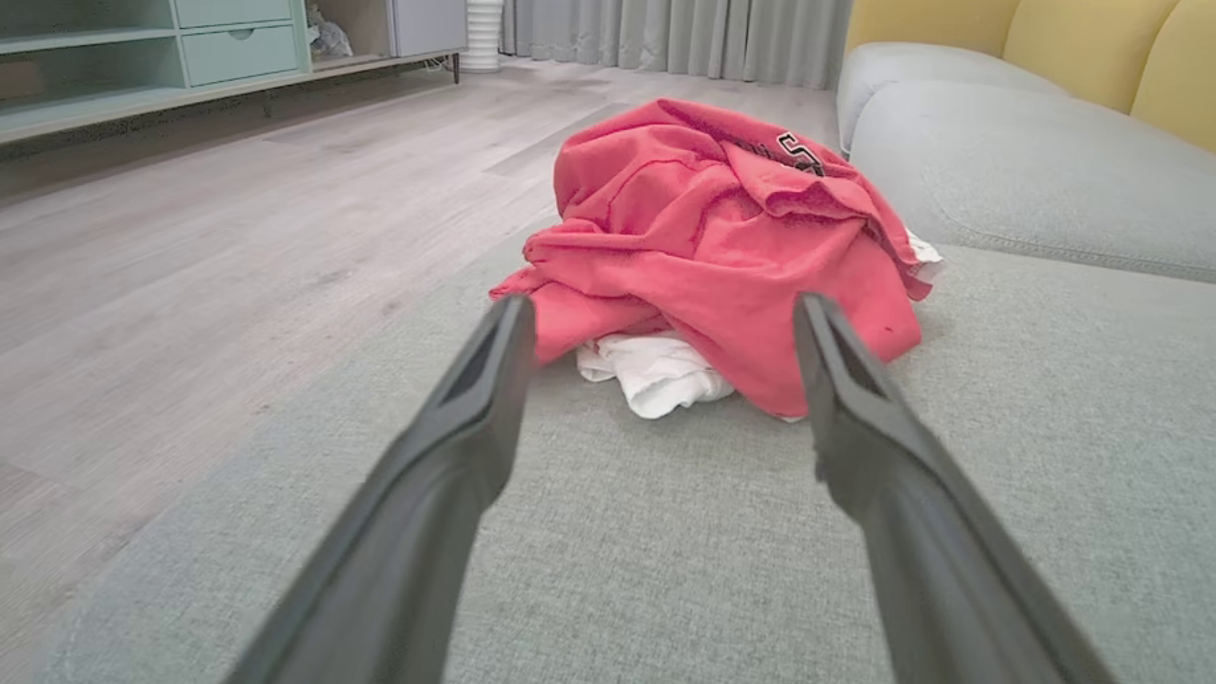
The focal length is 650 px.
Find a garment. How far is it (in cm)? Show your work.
Pixel: (723, 220)
Endpoints: (563, 219), (910, 299)
Size in pixels = sqrt((910 - 563)^2 + (299 - 219)^2) = 356 px
Physical size ≈ 17.4 cm
Distance from the camera = focal length * physical size / size in pixels = 650 * 17.4 / 356 = 31.8 cm
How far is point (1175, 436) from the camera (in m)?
0.280
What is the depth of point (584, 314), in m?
0.294
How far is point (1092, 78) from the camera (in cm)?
168.4
